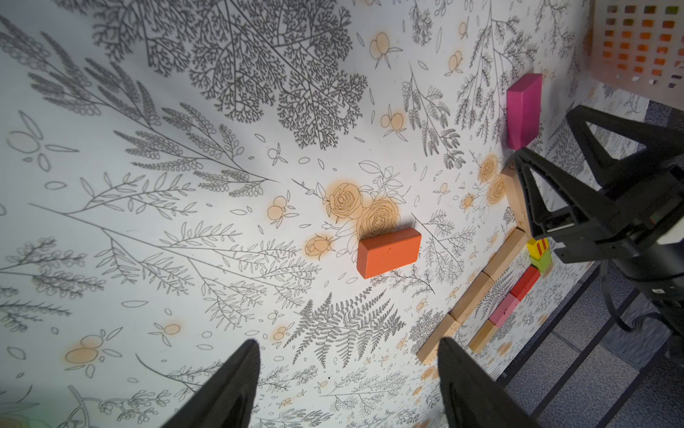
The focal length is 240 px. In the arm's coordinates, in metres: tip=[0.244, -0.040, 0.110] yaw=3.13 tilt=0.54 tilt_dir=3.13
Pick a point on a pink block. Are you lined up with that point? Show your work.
Pink block: pixel (523, 95)
Where the gripper would land: (276, 234)
Gap right in the picture ≈ 0.223 m
Gap up in the picture ≈ 0.079 m
Picture right, in the arm's axes = (cos(yaw), sin(yaw)) = (cos(3.13), sin(3.13)) = (-1.000, 0.012)
Picture up, in the arm's axes = (-sin(yaw), cos(yaw)) = (-0.012, -1.000)
Move = gap right * picture right + gap up * picture up = 0.223 * (-1.000, 0.012) + 0.079 * (-0.012, -1.000) = (-0.224, -0.076) m
New position = tip + move = (0.244, -0.040) + (-0.224, -0.076) = (0.020, -0.116) m
Distance to move = sqrt((-0.224)^2 + (-0.076)^2) = 0.237 m
Lined up (within 0.02 m)? 0.237 >= 0.02, so no
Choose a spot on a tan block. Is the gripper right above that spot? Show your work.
Tan block: pixel (447, 327)
Where the gripper would land: (276, 234)
Gap right in the picture ≈ 0.211 m
Gap up in the picture ≈ -0.201 m
Picture right, in the arm's axes = (cos(yaw), sin(yaw)) = (cos(3.13), sin(3.13)) = (-1.000, 0.012)
Picture up, in the arm's axes = (-sin(yaw), cos(yaw)) = (-0.012, -1.000)
Move = gap right * picture right + gap up * picture up = 0.211 * (-1.000, 0.012) + (-0.201) * (-0.012, -1.000) = (-0.209, 0.204) m
New position = tip + move = (0.244, -0.040) + (-0.209, 0.204) = (0.035, 0.164) m
Distance to move = sqrt((-0.209)^2 + 0.204^2) = 0.292 m
Lined up (within 0.02 m)? 0.292 >= 0.02, so no
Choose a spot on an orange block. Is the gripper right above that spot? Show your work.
Orange block: pixel (388, 251)
Where the gripper would land: (276, 234)
Gap right in the picture ≈ 0.088 m
Gap up in the picture ≈ -0.034 m
Picture right, in the arm's axes = (cos(yaw), sin(yaw)) = (cos(3.13), sin(3.13)) = (-1.000, 0.012)
Picture up, in the arm's axes = (-sin(yaw), cos(yaw)) = (-0.012, -1.000)
Move = gap right * picture right + gap up * picture up = 0.088 * (-1.000, 0.012) + (-0.034) * (-0.012, -1.000) = (-0.088, 0.035) m
New position = tip + move = (0.244, -0.040) + (-0.088, 0.035) = (0.156, -0.005) m
Distance to move = sqrt((-0.088)^2 + 0.035^2) = 0.095 m
Lined up (within 0.02 m)? 0.095 >= 0.02, so no
